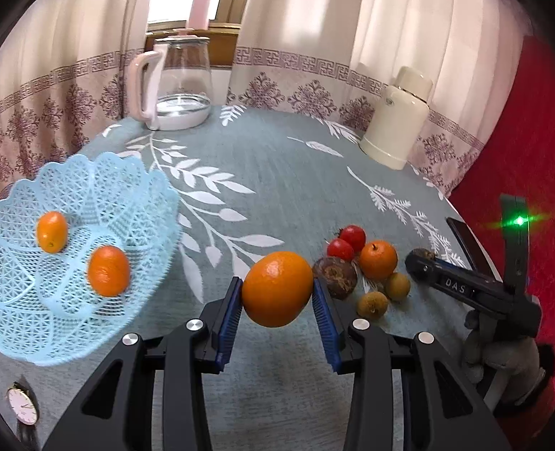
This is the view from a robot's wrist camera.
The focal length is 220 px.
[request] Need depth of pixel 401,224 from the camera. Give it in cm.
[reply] 29.1
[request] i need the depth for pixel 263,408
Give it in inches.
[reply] 4.2
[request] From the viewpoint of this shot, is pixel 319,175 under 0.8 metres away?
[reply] yes
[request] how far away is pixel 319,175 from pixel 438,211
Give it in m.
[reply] 0.271
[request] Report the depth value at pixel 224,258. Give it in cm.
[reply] 19.0
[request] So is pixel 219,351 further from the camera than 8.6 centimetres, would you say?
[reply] no
